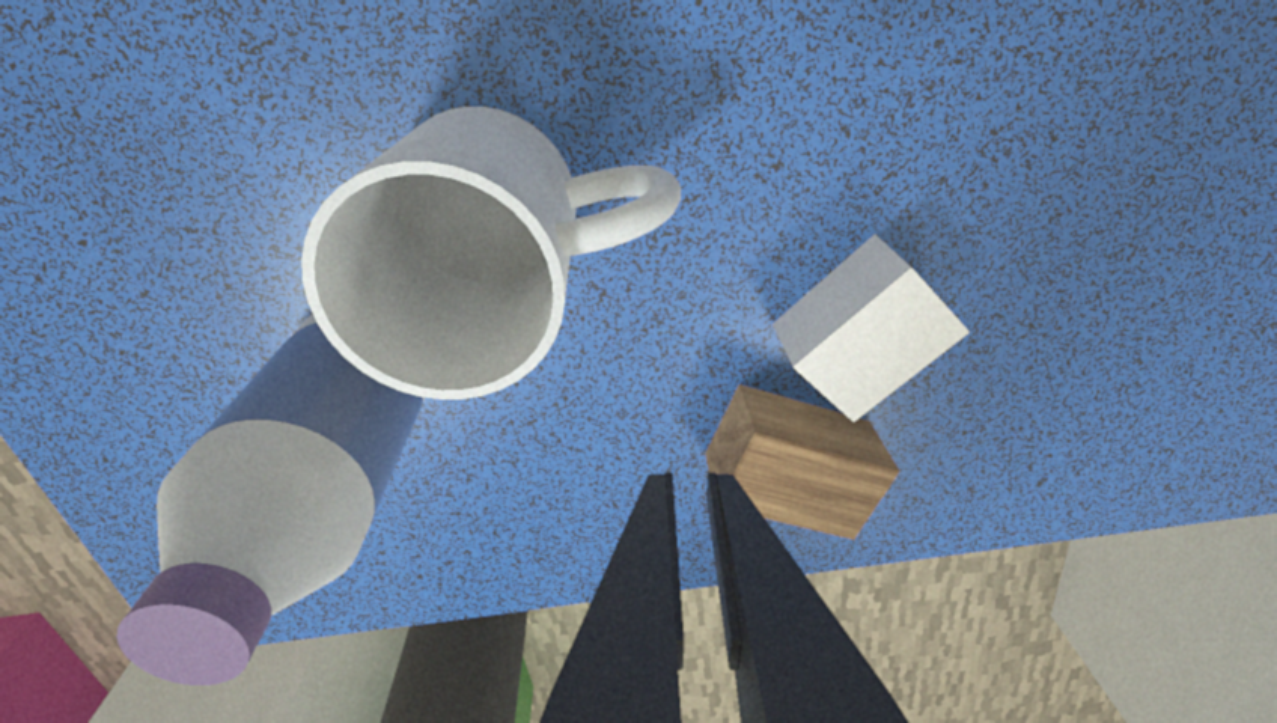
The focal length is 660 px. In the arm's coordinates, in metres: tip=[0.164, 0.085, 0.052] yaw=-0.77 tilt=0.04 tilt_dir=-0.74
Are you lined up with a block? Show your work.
Block: pixel (866, 329)
Going straight down, the gripper lands at: (646, 234)
Offset right in the image ≈ 0.079 m
Offset up in the image ≈ -0.024 m
Image right, in the arm's axes = (cos(yaw), sin(yaw)) = (cos(-0.77), sin(-0.77)) = (0.718, -0.696)
Image up, in the arm's axes = (-sin(yaw), cos(yaw)) = (0.696, 0.718)
Move = offset right × image right + offset up × image up = 0.079 × (0.718, -0.696) + (-0.024) × (0.696, 0.718) = (0.040, -0.072) m
New position = tip + move = (0.164, 0.085) + (0.040, -0.072) = (0.204, 0.013) m
Length of the move = √(0.040² + (-0.072)²) = 0.082 m
Lined up (within 0.02 m)? 0.082 ≥ 0.02, so no
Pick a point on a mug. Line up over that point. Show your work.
Mug: pixel (461, 255)
Going straight down, the gripper lands at: (646, 234)
Offset right in the image ≈ -0.072 m
Offset up in the image ≈ -0.005 m
Image right, in the arm's axes = (cos(yaw), sin(yaw)) = (cos(-0.77), sin(-0.77)) = (0.718, -0.696)
Image up, in the arm's axes = (-sin(yaw), cos(yaw)) = (0.696, 0.718)
Move = offset right × image right + offset up × image up = -0.072 × (0.718, -0.696) + (-0.005) × (0.696, 0.718) = (-0.055, 0.047) m
New position = tip + move = (0.164, 0.085) + (-0.055, 0.047) = (0.109, 0.132) m
Length of the move = √((-0.055)² + 0.047²) = 0.072 m
Already lined up (within 0.02 m)? 0.072 ≥ 0.02, so no
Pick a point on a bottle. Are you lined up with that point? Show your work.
Bottle: pixel (265, 508)
Going straight down, the gripper lands at: (646, 234)
Offset right in the image ≈ -0.109 m
Offset up in the image ≈ -0.039 m
Image right, in the arm's axes = (cos(yaw), sin(yaw)) = (cos(-0.77), sin(-0.77)) = (0.718, -0.696)
Image up, in the arm's axes = (-sin(yaw), cos(yaw)) = (0.696, 0.718)
Move = offset right × image right + offset up × image up = -0.109 × (0.718, -0.696) + (-0.039) × (0.696, 0.718) = (-0.105, 0.048) m
New position = tip + move = (0.164, 0.085) + (-0.105, 0.048) = (0.059, 0.133) m
Length of the move = √((-0.105)² + 0.048²) = 0.115 m
Lined up (within 0.02 m)? 0.115 ≥ 0.02, so no
